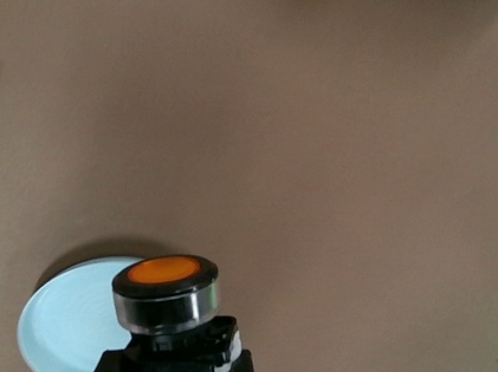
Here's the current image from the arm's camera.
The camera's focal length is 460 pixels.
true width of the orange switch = 34 millimetres.
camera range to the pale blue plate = 452 millimetres.
